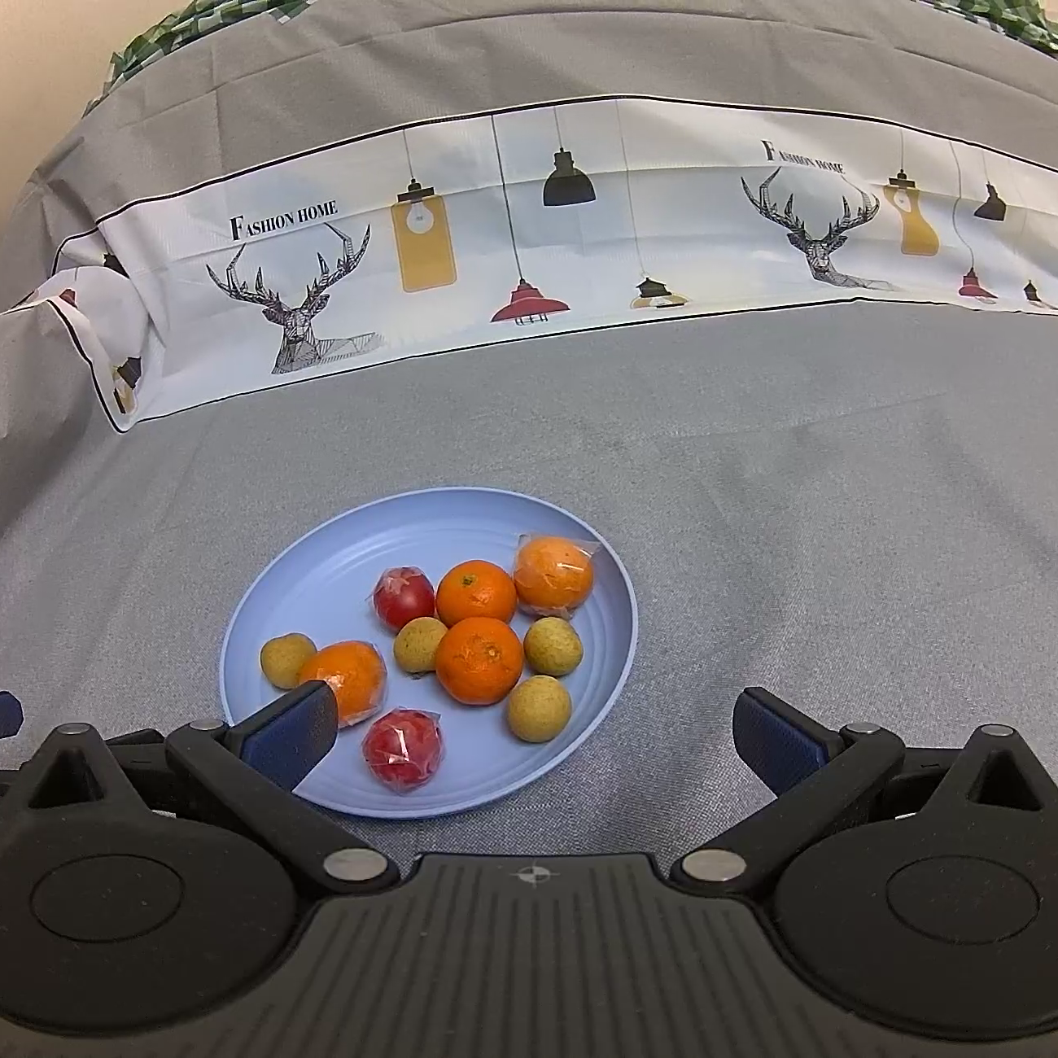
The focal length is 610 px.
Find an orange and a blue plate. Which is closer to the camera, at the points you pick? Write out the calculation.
Orange: at (481, 655), depth ≈ 25.1 cm
Blue plate: at (318, 585), depth ≈ 32.5 cm
Depths: 25.1 < 32.5
Answer: orange
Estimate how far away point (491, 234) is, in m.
0.61
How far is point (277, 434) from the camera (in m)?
0.48
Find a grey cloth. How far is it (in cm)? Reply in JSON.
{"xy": [919, 519], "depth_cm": 31.7}
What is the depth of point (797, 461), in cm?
37.2
